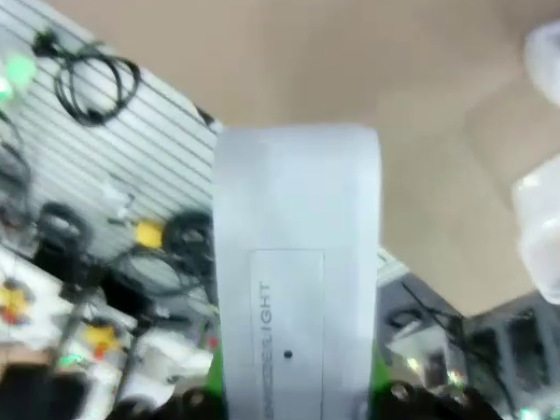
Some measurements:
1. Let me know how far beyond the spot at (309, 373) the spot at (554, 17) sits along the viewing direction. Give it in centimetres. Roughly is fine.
19 cm
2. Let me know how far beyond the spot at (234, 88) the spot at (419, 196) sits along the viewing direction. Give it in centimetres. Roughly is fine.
8 cm
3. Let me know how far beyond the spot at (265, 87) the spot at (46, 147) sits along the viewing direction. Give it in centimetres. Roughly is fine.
25 cm
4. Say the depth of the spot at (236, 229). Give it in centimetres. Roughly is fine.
10 cm
